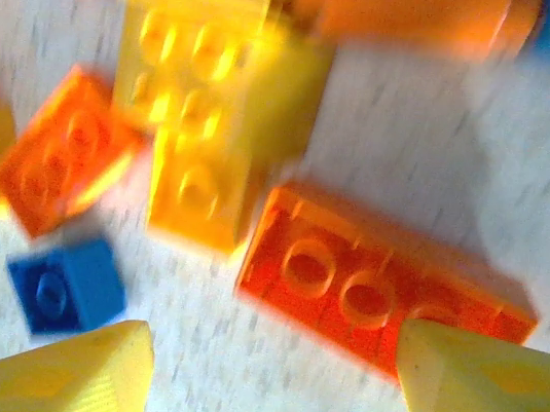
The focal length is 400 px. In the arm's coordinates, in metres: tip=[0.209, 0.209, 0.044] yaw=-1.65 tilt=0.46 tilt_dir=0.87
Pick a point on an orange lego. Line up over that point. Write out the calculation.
Orange lego: at (338, 268)
Where the gripper would land: (293, 312)
Error right in the image ~ 0.012 m
Error up in the image ~ 0.014 m
Image right, in the arm's axes = (cos(yaw), sin(yaw)) = (cos(-1.65), sin(-1.65)) = (-0.079, -0.997)
Image up, in the arm's axes = (-sin(yaw), cos(yaw)) = (0.997, -0.079)
Move = error right * image right + error up * image up = 0.012 * (-0.079, -0.997) + 0.014 * (0.997, -0.079) = (0.013, -0.013) m
Goal = tip + move = (0.209, 0.209) + (0.013, -0.013) = (0.222, 0.196) m
Length of the move = sqrt(0.013**2 + (-0.013)**2) = 0.018 m
Lined up already (within 0.02 m)? 0.018 < 0.02, so yes
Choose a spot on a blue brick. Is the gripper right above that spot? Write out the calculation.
Blue brick: at (68, 287)
Where the gripper would land: (293, 312)
Error right in the image ~ -0.082 m
Error up in the image ~ -0.006 m, after correcting for the viewing angle (in raw pixels, the point is above the landing spot)
Image right, in the arm's axes = (cos(yaw), sin(yaw)) = (cos(-1.65), sin(-1.65)) = (-0.079, -0.997)
Image up, in the arm's axes = (-sin(yaw), cos(yaw)) = (0.997, -0.079)
Move = error right * image right + error up * image up = -0.082 * (-0.079, -0.997) + (-0.006) * (0.997, -0.079) = (0.000, 0.082) m
Goal = tip + move = (0.209, 0.209) + (0.000, 0.082) = (0.209, 0.291) m
Length of the move = sqrt(0.000**2 + 0.082**2) = 0.082 m
Lined up (within 0.02 m)? 0.082 >= 0.02, so no
